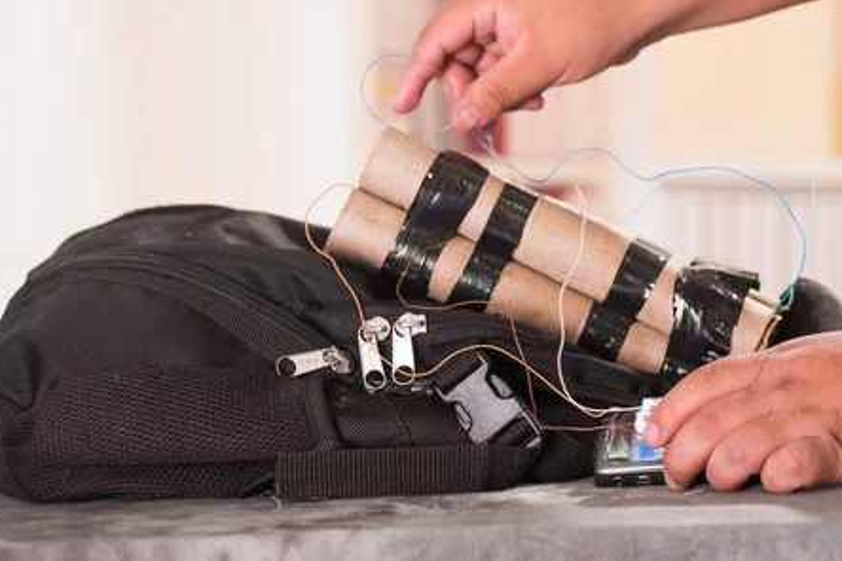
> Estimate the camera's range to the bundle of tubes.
46.2 inches.
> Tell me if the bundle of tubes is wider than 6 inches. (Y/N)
N.
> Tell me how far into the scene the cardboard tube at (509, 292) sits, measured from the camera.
45.7 inches.
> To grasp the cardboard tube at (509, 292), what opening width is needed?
1.5 inches.
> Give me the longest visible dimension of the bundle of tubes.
9.7 inches.
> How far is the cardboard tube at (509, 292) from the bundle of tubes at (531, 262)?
1.0 inches.
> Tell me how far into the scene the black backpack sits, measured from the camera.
42.5 inches.
